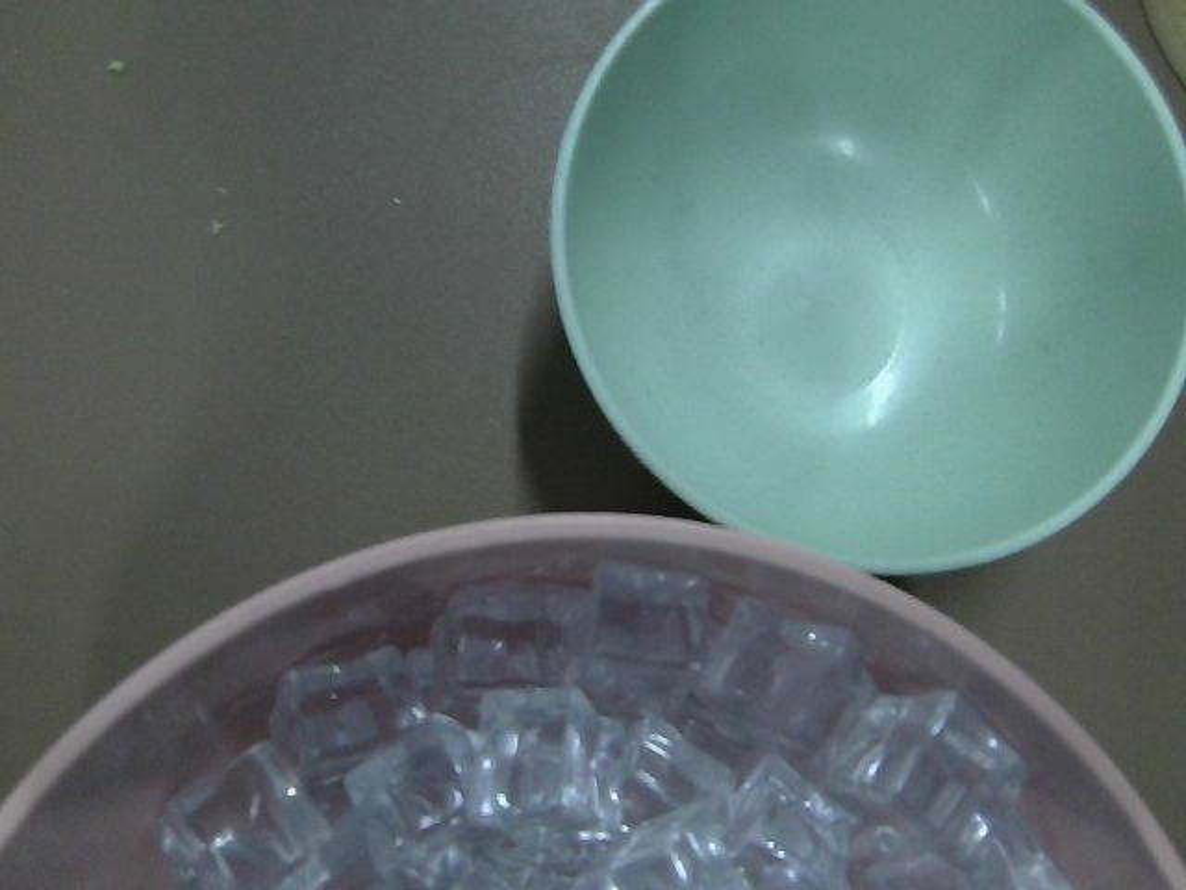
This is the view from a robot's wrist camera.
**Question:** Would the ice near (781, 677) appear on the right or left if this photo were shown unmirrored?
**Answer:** Right.

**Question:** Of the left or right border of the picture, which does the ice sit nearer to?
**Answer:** Right.

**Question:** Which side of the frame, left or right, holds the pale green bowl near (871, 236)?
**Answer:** Right.

